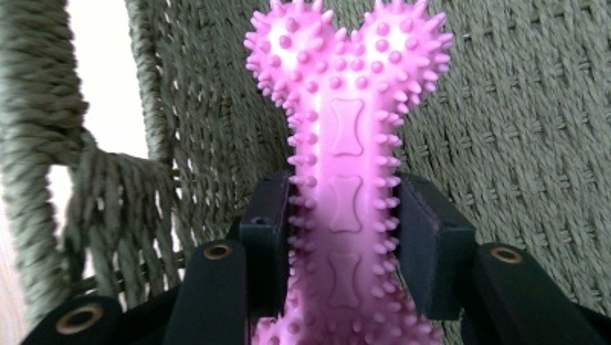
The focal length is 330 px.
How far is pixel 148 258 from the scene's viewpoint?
0.08 m

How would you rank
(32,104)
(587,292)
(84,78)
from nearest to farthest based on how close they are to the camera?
(32,104) < (587,292) < (84,78)

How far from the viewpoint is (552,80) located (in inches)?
5.98

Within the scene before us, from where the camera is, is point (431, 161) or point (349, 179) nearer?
point (349, 179)

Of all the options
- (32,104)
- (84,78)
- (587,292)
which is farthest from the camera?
(84,78)

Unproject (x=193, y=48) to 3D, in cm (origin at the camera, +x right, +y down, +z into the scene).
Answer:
(-5.2, -5.8, 15.4)

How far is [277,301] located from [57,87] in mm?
66

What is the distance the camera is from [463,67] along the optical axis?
16.0 cm

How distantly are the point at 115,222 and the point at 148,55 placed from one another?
0.206 ft

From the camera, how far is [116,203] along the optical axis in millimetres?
82

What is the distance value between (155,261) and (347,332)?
0.05 meters

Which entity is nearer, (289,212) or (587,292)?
(289,212)

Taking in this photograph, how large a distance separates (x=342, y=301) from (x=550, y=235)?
128mm

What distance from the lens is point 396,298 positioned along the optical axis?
77 millimetres

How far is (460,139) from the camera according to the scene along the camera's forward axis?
0.16 metres

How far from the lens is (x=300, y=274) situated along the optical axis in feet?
0.26

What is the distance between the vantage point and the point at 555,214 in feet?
0.49

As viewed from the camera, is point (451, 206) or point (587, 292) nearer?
point (451, 206)

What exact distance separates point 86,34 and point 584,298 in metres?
0.30

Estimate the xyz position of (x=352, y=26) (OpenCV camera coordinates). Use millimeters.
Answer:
(24, -74, 168)

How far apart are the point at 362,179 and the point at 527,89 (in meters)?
0.13

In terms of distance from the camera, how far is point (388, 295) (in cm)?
7.6

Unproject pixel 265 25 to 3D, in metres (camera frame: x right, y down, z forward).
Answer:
(-0.009, -0.034, 0.076)
